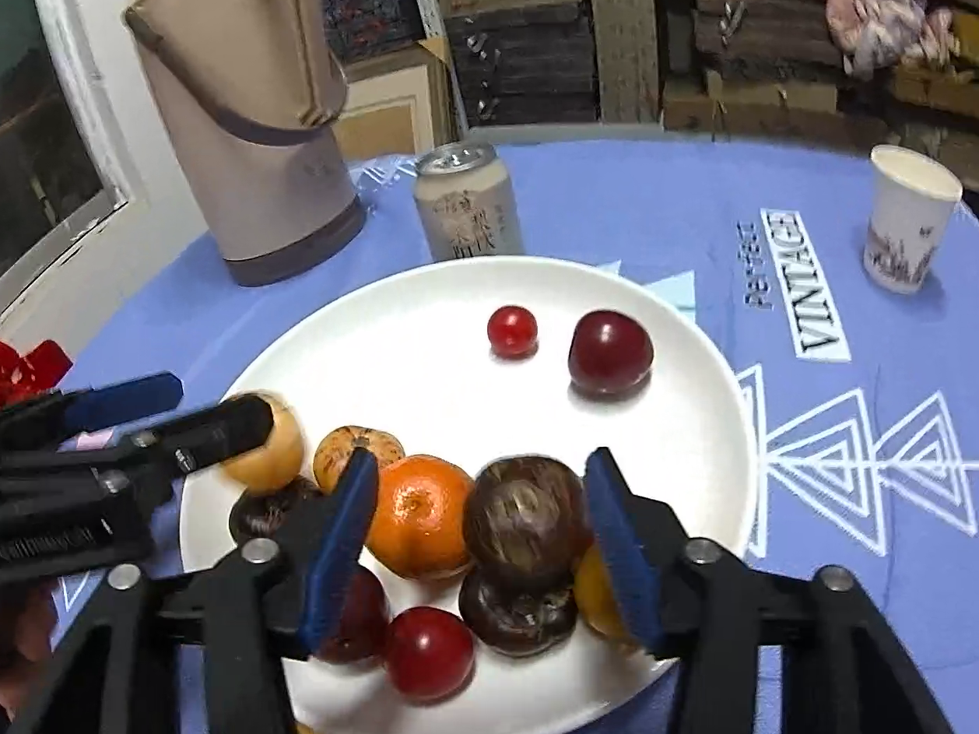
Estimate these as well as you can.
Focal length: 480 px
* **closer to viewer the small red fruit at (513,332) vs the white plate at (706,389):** The white plate
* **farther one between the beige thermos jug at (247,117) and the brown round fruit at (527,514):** The beige thermos jug
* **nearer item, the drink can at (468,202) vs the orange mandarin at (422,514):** The orange mandarin
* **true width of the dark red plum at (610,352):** 40 millimetres
